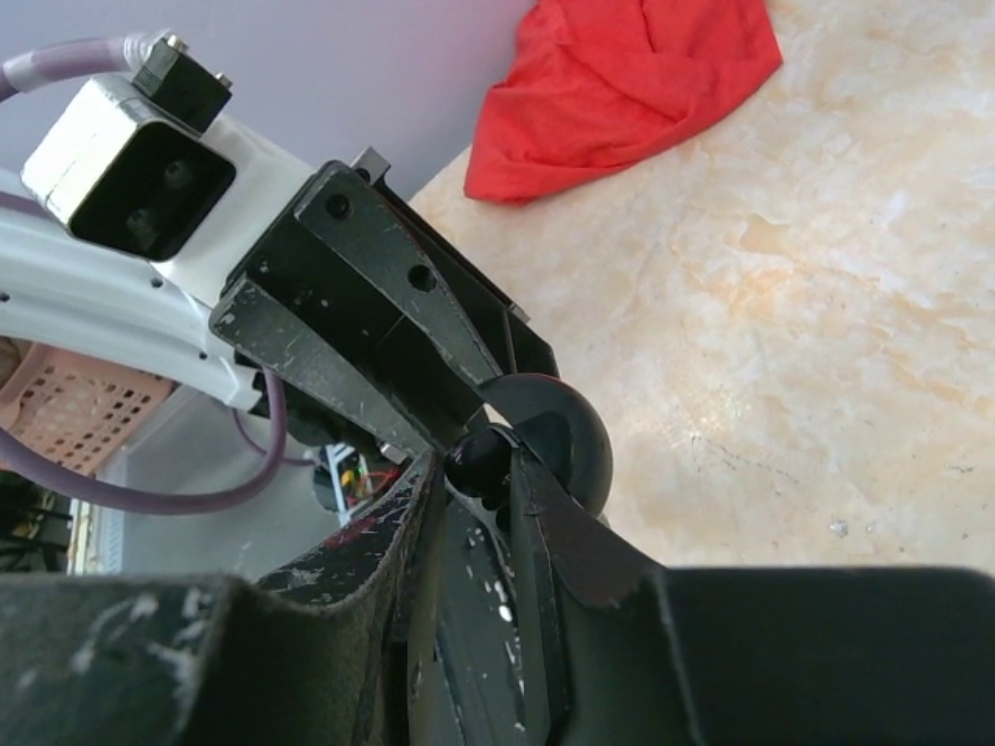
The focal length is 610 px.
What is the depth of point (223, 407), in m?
0.73
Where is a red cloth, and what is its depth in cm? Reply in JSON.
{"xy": [624, 78], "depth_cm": 50.2}
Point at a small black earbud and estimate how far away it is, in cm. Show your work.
Position in the image: (485, 448)
Endpoints: (462, 492), (509, 445)
Apparent size = √((509 − 462)² + (492 − 445)²) = 66 px
True size ≈ 1.6 cm
Distance = focal length × true size / apparent size = 610 × 1.6 / 66 = 14.8 cm
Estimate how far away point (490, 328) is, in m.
0.20
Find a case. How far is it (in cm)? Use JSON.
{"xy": [568, 435], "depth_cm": 13.6}
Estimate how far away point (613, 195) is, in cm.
51.2
